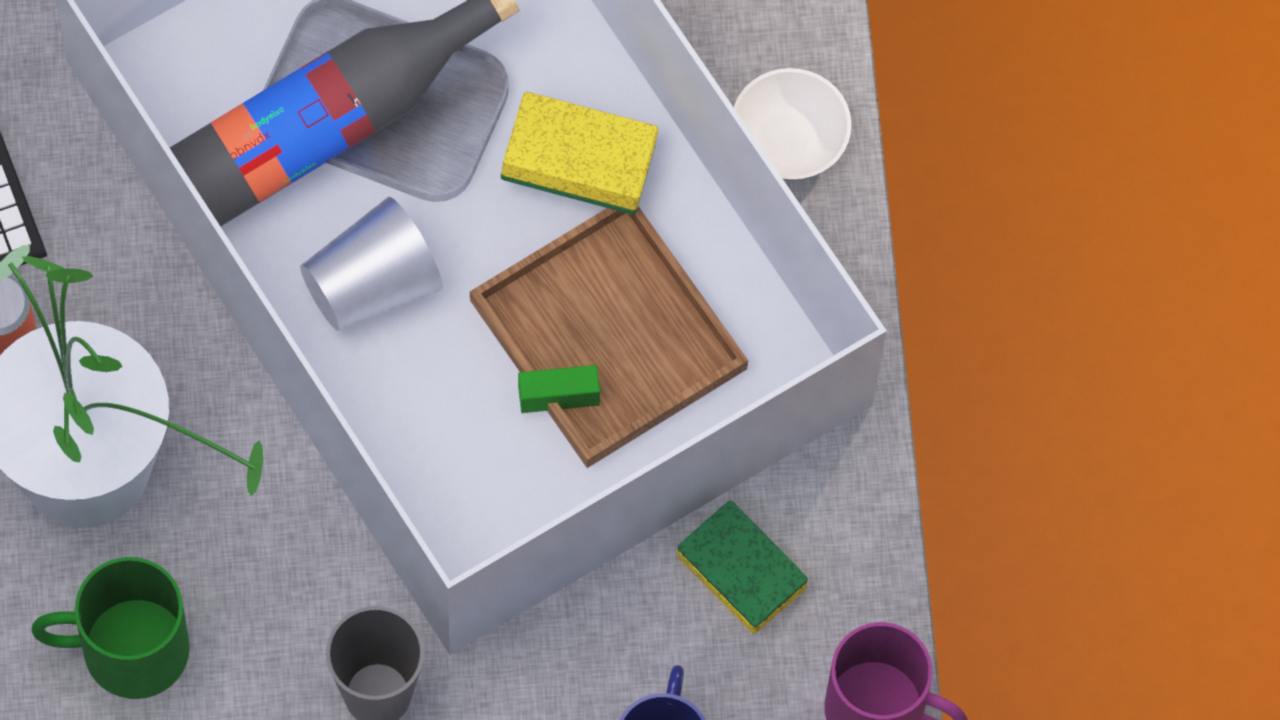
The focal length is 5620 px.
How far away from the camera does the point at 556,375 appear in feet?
14.742

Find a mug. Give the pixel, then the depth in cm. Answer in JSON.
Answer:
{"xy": [126, 627], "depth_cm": 444.8}

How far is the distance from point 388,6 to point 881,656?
69.1 cm

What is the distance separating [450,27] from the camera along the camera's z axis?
4.538 metres

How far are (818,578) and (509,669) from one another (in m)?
0.258

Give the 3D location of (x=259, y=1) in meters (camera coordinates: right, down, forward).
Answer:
(-0.314, -0.296, 4.641)

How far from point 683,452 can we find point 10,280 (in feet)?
1.798

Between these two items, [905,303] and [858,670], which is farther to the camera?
[905,303]

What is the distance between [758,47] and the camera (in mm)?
4641

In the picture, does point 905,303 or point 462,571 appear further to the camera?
point 905,303

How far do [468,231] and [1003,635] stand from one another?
0.887 m

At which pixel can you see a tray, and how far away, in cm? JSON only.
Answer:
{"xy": [613, 326], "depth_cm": 454.5}

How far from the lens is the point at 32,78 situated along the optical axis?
4.615 meters

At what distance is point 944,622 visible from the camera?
17.166 ft

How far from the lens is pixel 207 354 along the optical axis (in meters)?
4.535

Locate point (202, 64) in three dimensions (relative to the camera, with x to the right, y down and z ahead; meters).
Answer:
(-0.359, -0.243, 4.620)

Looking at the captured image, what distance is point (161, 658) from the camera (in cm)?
436.0

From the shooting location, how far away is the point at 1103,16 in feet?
17.887
